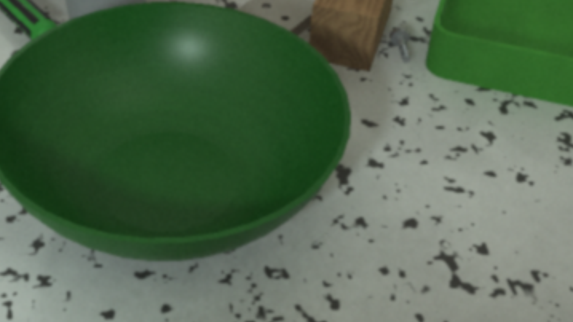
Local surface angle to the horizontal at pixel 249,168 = 10 degrees
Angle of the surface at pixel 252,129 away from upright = 55 degrees
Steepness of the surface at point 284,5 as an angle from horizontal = 0 degrees
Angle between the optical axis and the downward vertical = 47 degrees
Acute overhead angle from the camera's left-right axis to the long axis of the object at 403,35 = 85 degrees
